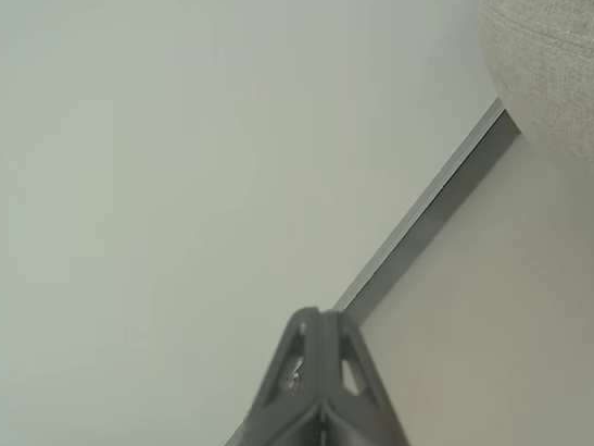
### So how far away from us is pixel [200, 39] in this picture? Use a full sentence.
From the viewpoint of this photo, pixel [200, 39] is 57.0 cm away.

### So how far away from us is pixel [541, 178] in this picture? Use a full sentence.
From the viewpoint of this photo, pixel [541, 178] is 65.6 cm away.

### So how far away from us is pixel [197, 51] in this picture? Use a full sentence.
From the viewpoint of this photo, pixel [197, 51] is 57.4 cm away.

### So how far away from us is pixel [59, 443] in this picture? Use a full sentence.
From the viewpoint of this photo, pixel [59, 443] is 82.6 cm away.

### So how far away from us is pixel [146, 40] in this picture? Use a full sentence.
From the viewpoint of this photo, pixel [146, 40] is 56.3 cm away.

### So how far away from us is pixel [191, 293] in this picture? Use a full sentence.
From the viewpoint of this photo, pixel [191, 293] is 72.2 cm away.

